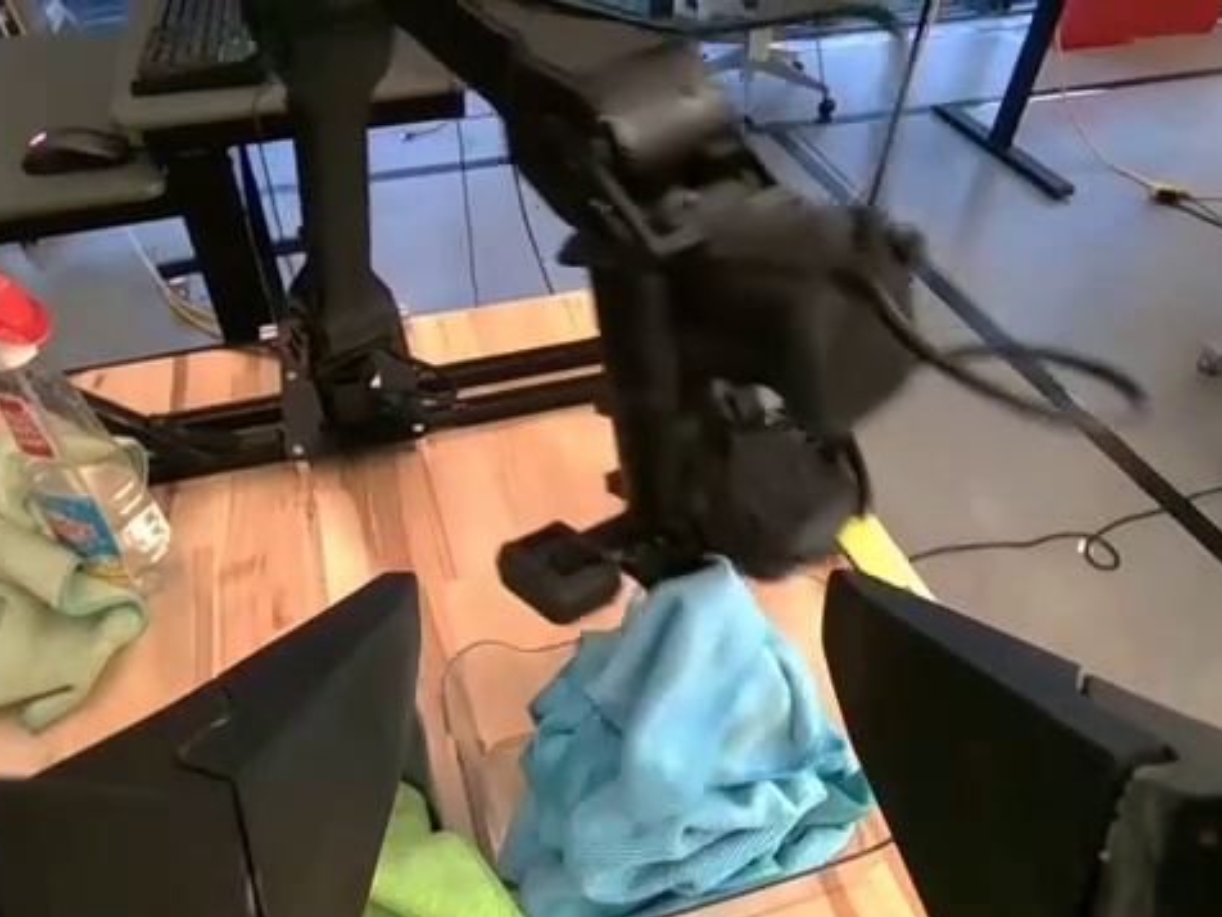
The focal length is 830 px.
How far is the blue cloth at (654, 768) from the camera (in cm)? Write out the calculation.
Real size ~ 19.5 cm
Edges: (505, 847), (811, 686)
Apparent size = sqrt((811 - 505)**2 + (847 - 686)**2) = 346 px
Depth = focal length * real size / apparent size = 830 * 19.5 / 346 = 46.8 cm
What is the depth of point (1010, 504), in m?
1.874
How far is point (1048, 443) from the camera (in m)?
2.019
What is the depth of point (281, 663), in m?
0.076
